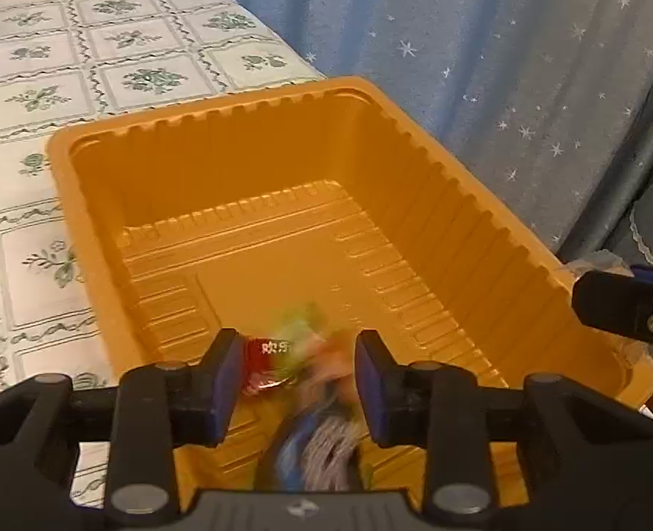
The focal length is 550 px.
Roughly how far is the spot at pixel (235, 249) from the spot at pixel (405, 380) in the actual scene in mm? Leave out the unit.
224

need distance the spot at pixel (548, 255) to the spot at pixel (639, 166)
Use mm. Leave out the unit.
981

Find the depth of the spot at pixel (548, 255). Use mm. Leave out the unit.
267

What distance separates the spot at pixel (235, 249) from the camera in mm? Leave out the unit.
319

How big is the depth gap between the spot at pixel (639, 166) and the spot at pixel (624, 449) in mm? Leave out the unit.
974

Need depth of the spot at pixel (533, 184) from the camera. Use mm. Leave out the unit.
1196

